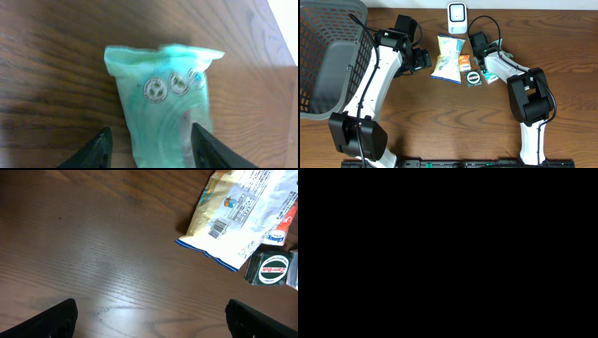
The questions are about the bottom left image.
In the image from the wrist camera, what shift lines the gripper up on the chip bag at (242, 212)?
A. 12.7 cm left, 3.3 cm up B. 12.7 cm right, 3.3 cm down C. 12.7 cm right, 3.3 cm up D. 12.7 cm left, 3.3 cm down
C.

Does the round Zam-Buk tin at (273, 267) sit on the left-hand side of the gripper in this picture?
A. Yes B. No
B.

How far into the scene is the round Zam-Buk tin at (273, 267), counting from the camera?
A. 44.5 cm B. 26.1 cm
B.

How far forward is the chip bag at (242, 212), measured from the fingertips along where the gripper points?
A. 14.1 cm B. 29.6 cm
A.

